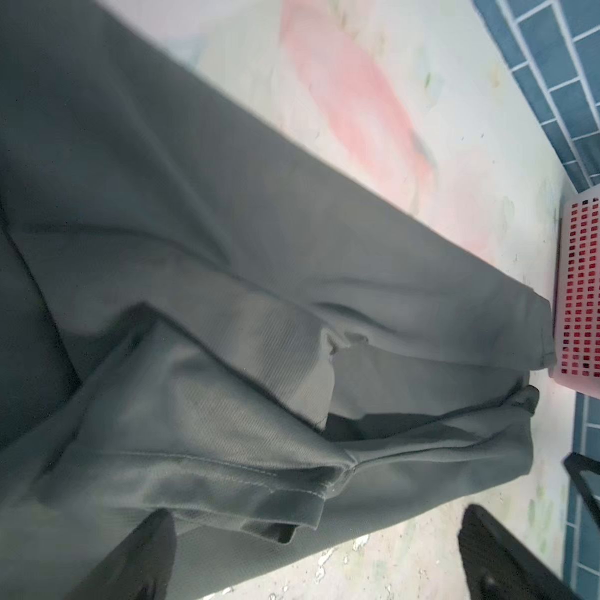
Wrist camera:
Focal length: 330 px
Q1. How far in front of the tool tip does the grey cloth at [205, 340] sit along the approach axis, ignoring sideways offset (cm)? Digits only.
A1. 8.8

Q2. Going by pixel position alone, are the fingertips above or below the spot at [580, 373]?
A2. below

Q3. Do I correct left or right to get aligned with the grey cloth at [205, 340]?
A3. left

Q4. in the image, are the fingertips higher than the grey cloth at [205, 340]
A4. no

